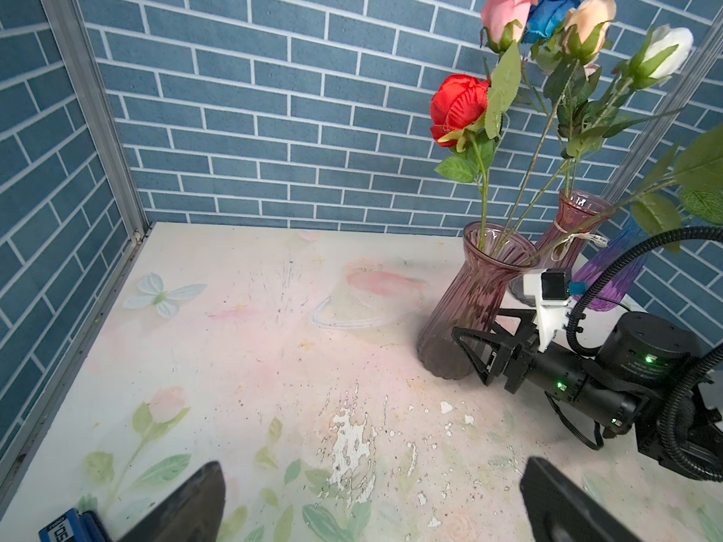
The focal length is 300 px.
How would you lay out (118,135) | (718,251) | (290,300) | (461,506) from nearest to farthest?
1. (461,506)
2. (290,300)
3. (118,135)
4. (718,251)

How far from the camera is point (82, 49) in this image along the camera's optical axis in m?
0.524

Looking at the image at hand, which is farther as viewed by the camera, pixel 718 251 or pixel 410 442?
pixel 718 251

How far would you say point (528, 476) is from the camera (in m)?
0.082

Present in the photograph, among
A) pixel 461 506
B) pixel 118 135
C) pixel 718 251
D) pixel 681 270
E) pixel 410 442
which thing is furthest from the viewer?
pixel 681 270

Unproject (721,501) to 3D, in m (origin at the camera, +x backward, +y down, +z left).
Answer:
(-0.386, 0.301, -0.509)

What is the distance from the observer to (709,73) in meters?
0.701

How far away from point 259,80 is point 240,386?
0.500 metres

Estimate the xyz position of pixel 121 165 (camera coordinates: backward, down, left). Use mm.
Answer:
(-622, -189, 460)

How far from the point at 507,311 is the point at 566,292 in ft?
0.340

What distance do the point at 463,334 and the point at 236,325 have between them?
0.351 metres

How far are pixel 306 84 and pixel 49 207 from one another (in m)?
0.450

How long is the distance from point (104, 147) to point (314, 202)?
0.392 meters

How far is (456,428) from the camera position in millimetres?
414

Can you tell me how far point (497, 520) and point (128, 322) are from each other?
1.877 ft

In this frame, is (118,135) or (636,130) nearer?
(118,135)

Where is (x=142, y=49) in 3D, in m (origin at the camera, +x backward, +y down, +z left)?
(-0.539, -0.335, 0.354)

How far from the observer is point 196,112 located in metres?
0.601

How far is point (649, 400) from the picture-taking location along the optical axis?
277 millimetres

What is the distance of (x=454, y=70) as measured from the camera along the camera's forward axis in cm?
63.3

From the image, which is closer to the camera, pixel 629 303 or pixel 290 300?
pixel 290 300

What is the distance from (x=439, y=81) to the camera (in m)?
0.640

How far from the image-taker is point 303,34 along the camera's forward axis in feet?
1.838
